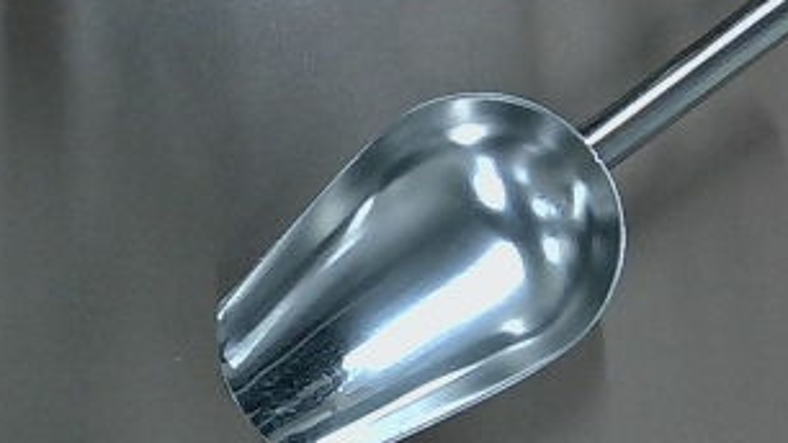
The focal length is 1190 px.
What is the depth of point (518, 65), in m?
0.46
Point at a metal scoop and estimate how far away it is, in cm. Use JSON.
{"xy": [457, 258], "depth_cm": 41.9}
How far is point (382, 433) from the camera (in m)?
0.41
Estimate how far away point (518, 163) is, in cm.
41.4
